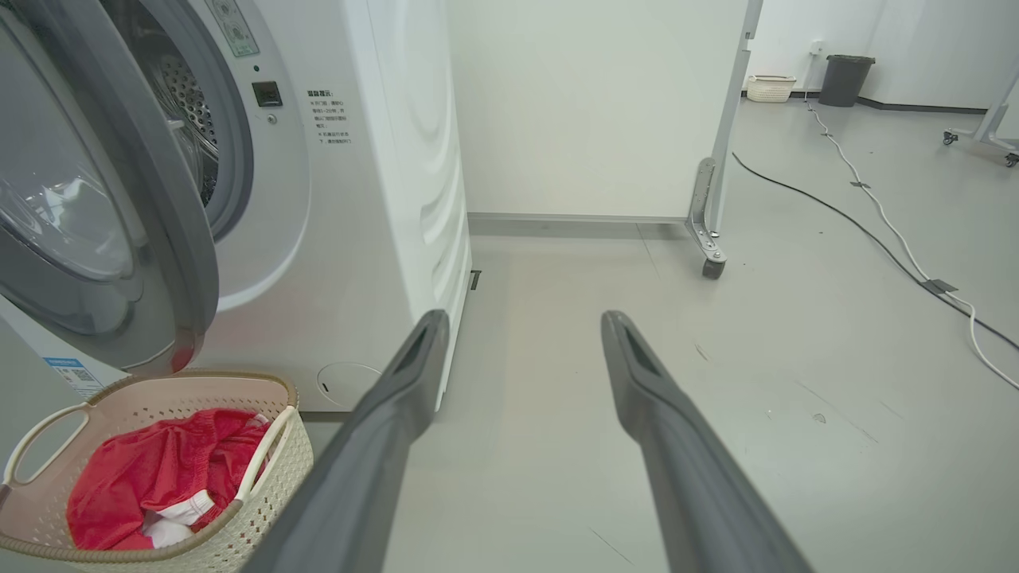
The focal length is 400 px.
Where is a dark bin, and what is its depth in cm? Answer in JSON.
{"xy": [843, 79], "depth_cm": 232.9}
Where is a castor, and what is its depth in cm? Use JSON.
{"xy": [708, 262], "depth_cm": 86.5}
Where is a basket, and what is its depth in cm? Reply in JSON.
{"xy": [271, 469], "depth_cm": 39.1}
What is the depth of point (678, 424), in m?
0.071
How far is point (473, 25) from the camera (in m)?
0.750
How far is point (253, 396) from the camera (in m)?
0.498
